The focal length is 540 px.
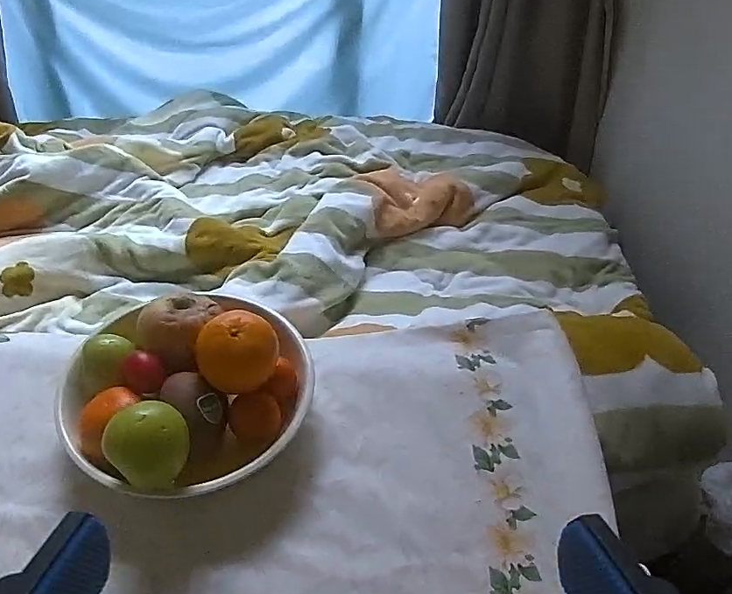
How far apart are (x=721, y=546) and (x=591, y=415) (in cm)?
50.1

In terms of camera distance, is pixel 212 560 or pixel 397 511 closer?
pixel 212 560

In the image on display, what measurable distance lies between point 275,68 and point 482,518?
143.5 cm

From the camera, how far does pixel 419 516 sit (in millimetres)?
343

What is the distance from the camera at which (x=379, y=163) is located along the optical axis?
1.060 metres

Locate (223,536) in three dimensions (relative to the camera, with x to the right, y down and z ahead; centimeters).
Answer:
(-9.3, 15.6, 31.9)

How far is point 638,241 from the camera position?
112.8 cm

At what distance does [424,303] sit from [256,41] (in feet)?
3.444

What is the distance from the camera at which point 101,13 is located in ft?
4.256

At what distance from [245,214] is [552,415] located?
715mm

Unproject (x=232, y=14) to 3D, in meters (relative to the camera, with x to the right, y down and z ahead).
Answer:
(-0.361, -0.822, 1.358)

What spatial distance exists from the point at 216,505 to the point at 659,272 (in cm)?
104.1

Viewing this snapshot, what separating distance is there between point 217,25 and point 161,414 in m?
1.400

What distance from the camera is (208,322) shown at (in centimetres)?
37.5

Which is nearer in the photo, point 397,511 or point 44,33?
point 397,511

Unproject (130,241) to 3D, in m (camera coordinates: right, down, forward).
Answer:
(-0.386, -0.101, 0.831)

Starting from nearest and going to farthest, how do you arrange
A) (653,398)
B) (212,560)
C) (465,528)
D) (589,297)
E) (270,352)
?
(212,560), (465,528), (270,352), (653,398), (589,297)

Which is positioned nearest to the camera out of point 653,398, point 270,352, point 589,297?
point 270,352

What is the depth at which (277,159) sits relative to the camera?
44.55 inches

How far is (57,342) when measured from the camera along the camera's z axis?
45.3cm

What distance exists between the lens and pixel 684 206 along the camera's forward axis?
945 millimetres

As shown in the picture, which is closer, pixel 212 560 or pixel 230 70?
pixel 212 560

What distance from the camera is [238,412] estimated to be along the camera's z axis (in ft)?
1.174
